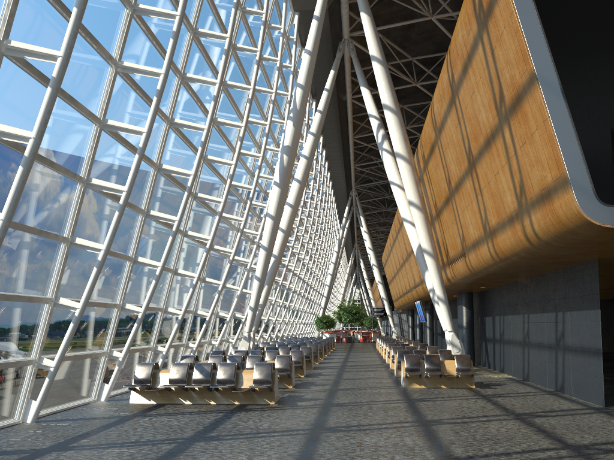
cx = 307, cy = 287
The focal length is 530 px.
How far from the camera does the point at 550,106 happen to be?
768 centimetres

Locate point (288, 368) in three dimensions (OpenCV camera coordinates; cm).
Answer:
(-52, 222, 1445)

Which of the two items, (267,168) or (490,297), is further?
(267,168)

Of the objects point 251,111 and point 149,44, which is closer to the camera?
point 149,44

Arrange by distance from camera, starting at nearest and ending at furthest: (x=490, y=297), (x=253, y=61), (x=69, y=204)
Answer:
(x=69, y=204) → (x=253, y=61) → (x=490, y=297)

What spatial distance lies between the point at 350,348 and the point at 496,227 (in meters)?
28.1

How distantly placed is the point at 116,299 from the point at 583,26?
12118 millimetres

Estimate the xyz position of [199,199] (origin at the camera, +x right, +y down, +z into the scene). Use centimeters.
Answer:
(-305, -249, 1498)

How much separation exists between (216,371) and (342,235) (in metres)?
39.7

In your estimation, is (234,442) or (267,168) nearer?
(234,442)

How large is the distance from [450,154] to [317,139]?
381 inches

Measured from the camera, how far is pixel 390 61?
101 ft

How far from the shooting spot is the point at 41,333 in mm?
9467

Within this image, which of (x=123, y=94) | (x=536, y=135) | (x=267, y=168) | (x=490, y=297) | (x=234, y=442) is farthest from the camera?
(x=267, y=168)

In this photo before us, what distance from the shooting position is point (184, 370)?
11.8 metres

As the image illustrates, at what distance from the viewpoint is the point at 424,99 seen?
121 feet

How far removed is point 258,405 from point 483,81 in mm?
7833

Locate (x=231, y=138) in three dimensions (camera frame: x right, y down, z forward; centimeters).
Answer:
(-247, -487, 1722)

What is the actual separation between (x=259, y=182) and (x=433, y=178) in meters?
8.34

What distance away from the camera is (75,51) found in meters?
8.56

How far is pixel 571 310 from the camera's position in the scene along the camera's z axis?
12.3 m

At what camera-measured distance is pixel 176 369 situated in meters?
11.8

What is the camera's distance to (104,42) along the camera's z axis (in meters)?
9.26
